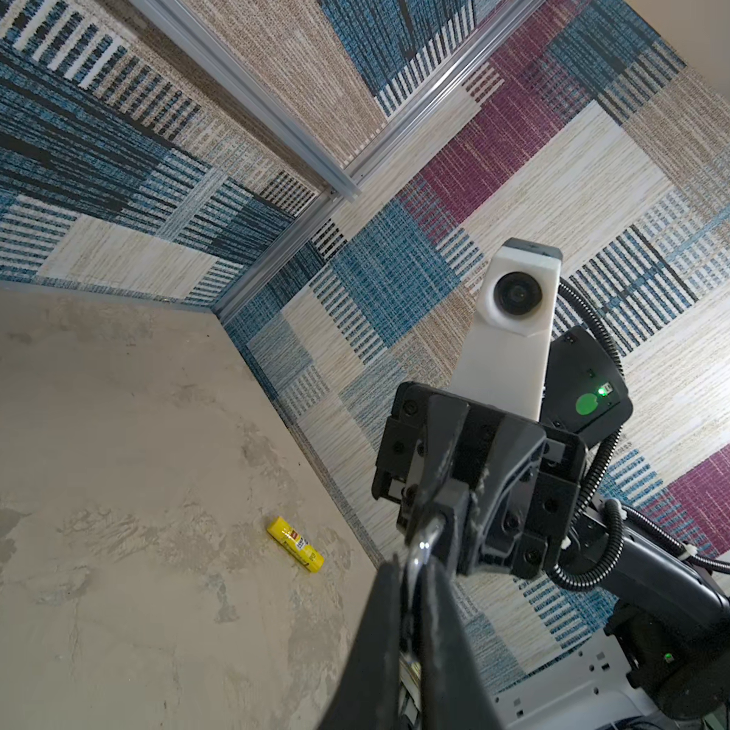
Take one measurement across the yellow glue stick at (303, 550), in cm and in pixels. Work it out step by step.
Real size ~ 10.0 cm
Edge pixels: (272, 522), (321, 567)
Size in the image = sqrt((321 - 272)**2 + (567 - 522)**2) = 67 px
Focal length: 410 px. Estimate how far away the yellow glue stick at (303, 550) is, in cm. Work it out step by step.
Depth = focal length * real size / size in the image = 410 * 10.0 / 67 = 61.2 cm
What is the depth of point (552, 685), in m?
0.430
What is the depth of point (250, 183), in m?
0.694
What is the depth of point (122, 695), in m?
0.358
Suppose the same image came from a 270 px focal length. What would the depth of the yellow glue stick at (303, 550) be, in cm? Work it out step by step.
Depth = focal length * real size / size in the image = 270 * 10.0 / 67 = 40.3 cm
